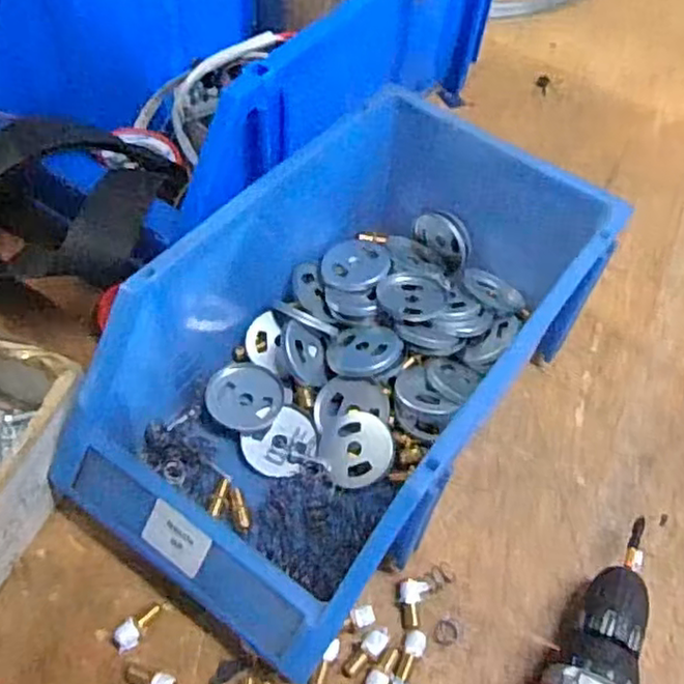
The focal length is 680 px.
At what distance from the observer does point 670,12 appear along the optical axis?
882 millimetres

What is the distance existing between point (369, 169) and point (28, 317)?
277 mm

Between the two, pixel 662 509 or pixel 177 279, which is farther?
pixel 662 509

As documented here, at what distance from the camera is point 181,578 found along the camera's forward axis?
0.38m

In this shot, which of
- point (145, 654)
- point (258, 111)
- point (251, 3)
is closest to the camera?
point (145, 654)

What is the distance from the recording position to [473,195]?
50.8 centimetres

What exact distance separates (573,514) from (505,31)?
60.3 cm

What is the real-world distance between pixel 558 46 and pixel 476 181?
0.40 metres

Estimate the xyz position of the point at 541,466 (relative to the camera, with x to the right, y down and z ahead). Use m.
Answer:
(0.140, 0.088, 0.471)

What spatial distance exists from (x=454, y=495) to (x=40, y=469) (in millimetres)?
257

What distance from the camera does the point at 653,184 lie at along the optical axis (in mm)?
668

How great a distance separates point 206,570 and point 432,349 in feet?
0.73

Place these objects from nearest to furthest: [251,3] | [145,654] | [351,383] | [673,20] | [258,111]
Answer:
1. [145,654]
2. [258,111]
3. [351,383]
4. [251,3]
5. [673,20]

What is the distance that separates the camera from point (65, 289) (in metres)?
0.54

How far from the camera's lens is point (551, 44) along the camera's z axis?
0.80 metres

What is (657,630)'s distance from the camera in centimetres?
40.5

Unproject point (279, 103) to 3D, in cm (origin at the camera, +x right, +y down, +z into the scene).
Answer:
(-3.9, -14.8, 43.8)

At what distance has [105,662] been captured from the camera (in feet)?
1.24

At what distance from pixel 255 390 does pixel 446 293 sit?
15.9cm

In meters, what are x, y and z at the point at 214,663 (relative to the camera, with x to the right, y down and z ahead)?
(-0.073, 0.183, 0.378)

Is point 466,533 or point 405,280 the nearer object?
point 466,533

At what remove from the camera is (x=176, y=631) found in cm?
38.3
